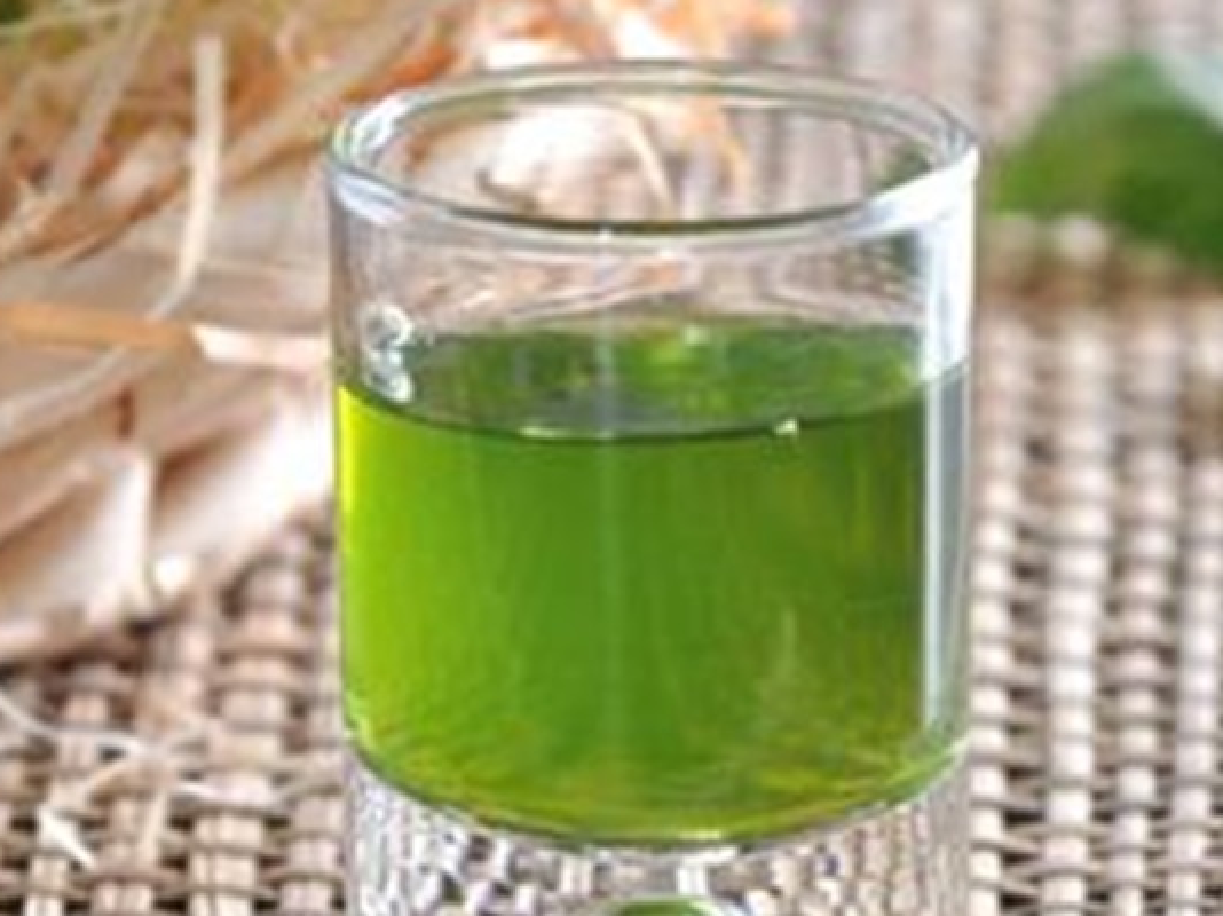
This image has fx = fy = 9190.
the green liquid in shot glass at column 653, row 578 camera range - 0.63 meters.
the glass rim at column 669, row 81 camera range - 0.66 meters.
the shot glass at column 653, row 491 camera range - 0.63 meters.
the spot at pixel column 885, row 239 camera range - 0.63 meters.
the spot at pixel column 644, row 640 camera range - 0.63 meters.
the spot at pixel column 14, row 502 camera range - 0.71 meters.
